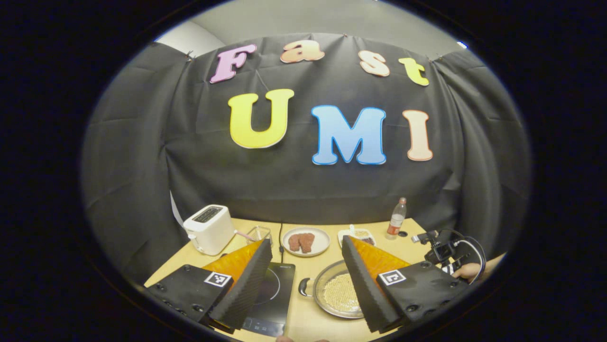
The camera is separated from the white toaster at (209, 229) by 46 cm.
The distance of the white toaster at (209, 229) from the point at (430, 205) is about 121 cm.
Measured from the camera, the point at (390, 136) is 65 cm away.
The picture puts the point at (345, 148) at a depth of 69 cm.
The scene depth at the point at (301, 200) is 76 cm.
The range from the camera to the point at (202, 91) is 66 cm.
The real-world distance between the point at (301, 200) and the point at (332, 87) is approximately 67 cm.
